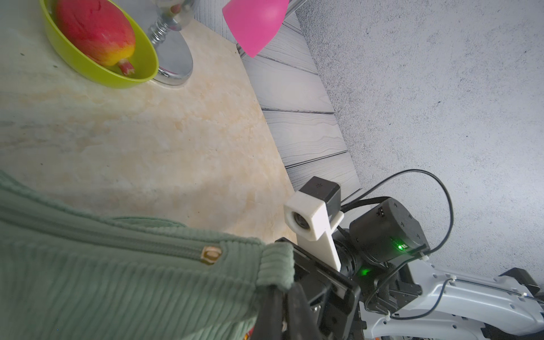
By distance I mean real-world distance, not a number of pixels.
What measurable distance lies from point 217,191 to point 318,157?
407 mm

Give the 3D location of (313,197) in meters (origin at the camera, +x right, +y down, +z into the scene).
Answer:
(0.028, 0.013, 0.151)

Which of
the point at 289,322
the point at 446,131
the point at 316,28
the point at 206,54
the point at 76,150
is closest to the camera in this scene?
the point at 289,322

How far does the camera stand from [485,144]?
1.647 feet

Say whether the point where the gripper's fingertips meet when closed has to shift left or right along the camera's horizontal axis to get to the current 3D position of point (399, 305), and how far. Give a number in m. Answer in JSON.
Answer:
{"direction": "right", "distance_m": 0.159}

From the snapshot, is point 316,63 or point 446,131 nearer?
point 446,131

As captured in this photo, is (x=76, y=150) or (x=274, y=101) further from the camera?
(x=274, y=101)

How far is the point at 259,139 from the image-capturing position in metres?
0.575

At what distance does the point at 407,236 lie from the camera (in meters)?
0.188

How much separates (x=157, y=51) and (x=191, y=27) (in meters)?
0.197

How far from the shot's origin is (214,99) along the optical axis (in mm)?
449

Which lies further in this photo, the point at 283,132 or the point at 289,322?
the point at 283,132

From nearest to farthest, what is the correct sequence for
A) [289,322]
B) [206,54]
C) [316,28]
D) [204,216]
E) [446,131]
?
[289,322] → [204,216] → [206,54] → [446,131] → [316,28]

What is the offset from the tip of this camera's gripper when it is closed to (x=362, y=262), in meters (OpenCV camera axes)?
(0.105, 0.046, 0.144)

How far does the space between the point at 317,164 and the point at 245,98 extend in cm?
31.6

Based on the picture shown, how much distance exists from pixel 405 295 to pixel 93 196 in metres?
0.393

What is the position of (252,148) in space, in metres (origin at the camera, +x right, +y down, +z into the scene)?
(-0.071, -0.082, 0.529)

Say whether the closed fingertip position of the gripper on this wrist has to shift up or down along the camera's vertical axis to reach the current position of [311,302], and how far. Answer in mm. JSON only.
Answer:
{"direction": "down", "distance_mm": 43}

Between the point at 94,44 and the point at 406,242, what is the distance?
1.295ft

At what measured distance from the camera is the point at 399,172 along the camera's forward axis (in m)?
0.591

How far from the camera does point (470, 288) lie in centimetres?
26.6

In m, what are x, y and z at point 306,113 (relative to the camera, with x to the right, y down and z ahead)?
(0.095, -0.213, 0.648)

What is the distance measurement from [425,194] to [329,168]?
11.57 inches

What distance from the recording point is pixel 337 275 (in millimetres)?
177

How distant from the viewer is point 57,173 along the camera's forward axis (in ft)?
0.643

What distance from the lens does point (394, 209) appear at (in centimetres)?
20.4

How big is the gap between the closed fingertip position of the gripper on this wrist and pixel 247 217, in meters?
0.336
